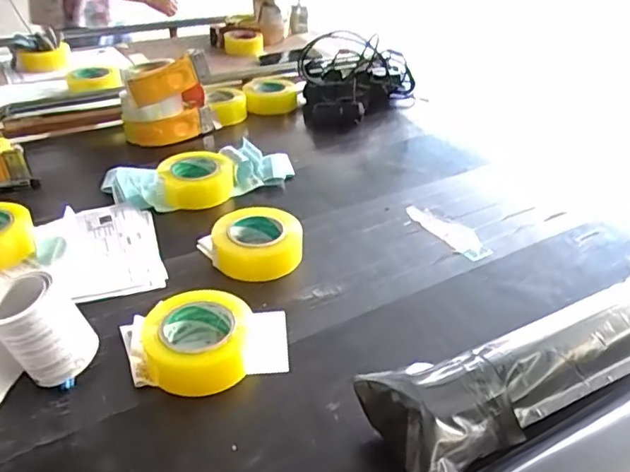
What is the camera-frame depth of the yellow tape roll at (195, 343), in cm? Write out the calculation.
Edges: (140, 336), (248, 336)
Real size across the line of sight ≈ 12.5 cm
Apparent size = 248 - 140 = 108 px
Focal length ≈ 560 px
Depth = focal length · real size / apparent size = 560 · 12.5 / 108 = 64.8 cm
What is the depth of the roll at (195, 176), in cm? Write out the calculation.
Edges: (157, 176), (234, 176)
Real size across the line of sight ≈ 13.2 cm
Apparent size = 234 - 157 = 77 px
Depth = focal length · real size / apparent size = 560 · 13.2 / 77 = 96.0 cm
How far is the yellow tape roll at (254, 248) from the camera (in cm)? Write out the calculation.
Edges: (212, 243), (303, 243)
Real size across the line of sight ≈ 13.2 cm
Apparent size = 303 - 212 = 91 px
Depth = focal length · real size / apparent size = 560 · 13.2 / 91 = 81.2 cm
